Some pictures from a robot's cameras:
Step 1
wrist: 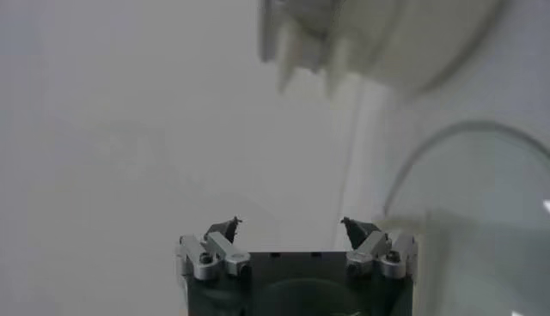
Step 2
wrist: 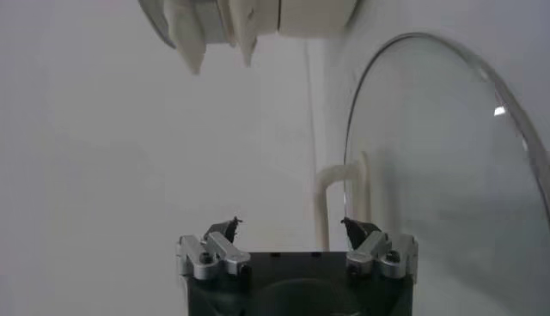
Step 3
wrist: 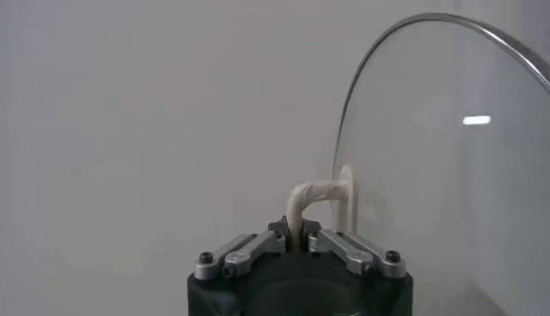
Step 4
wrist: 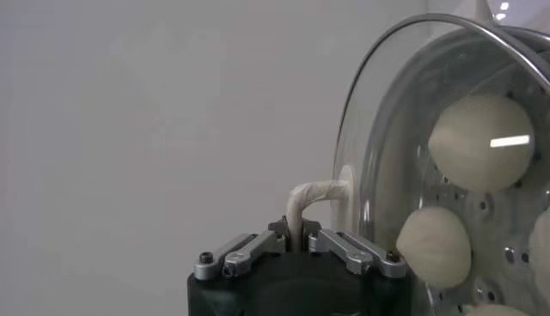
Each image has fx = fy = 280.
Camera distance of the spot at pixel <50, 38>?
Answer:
approx. 494 millimetres
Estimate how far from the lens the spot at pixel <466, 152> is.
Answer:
approx. 219 millimetres
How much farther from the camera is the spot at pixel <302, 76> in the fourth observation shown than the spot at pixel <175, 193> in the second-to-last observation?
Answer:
74 millimetres
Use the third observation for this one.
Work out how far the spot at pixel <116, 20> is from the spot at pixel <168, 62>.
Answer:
approx. 121 millimetres
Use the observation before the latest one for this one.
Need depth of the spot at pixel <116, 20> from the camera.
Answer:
approx. 499 millimetres
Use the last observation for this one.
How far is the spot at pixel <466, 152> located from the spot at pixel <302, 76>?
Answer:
approx. 392 millimetres
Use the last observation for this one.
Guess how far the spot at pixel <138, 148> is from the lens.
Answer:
approx. 492 millimetres
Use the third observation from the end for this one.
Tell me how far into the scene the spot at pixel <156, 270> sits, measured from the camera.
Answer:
approx. 562 millimetres
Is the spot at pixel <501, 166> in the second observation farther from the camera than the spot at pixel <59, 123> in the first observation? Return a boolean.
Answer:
false
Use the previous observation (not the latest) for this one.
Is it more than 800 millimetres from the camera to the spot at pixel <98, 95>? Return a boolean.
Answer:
false
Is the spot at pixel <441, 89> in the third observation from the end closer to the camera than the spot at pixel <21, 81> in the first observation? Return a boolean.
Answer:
true
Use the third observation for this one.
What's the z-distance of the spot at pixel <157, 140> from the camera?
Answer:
approx. 492 millimetres
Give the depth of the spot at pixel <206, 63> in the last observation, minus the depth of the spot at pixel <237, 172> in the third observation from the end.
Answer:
-89 millimetres
